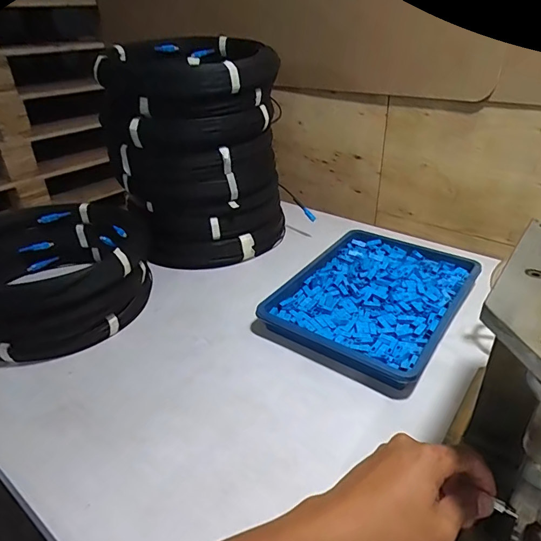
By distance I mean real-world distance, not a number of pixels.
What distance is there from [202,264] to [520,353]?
567 millimetres

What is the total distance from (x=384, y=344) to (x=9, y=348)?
19.06 inches

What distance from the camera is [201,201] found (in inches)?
30.07

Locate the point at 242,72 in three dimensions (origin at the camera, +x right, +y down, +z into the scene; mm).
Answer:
(-41, -293, 634)

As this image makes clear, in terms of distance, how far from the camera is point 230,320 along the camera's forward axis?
669mm

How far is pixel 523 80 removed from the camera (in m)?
0.724

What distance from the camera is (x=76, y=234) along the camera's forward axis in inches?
28.89

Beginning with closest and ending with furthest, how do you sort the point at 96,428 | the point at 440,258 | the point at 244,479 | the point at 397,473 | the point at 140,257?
the point at 397,473
the point at 244,479
the point at 96,428
the point at 140,257
the point at 440,258

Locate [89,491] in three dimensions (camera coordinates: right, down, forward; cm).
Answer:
(-17.5, 21.3, 41.4)

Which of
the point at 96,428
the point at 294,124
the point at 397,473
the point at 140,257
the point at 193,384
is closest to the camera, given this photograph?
the point at 397,473

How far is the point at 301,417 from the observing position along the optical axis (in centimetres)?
50.3

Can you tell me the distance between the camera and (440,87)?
817 mm

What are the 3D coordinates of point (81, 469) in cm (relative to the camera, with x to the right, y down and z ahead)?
(-19.1, 20.1, 43.3)

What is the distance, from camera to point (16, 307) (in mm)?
517

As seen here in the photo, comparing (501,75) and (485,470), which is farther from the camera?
(501,75)

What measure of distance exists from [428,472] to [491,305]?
5.28 inches

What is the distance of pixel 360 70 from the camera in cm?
89.6

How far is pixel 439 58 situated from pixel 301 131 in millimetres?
340

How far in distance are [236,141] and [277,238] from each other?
23.7 centimetres

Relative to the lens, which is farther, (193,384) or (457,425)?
(193,384)

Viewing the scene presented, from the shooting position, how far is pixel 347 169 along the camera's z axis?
3.334ft

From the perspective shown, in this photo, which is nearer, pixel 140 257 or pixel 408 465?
pixel 408 465

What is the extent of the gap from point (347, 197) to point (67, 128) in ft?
2.763
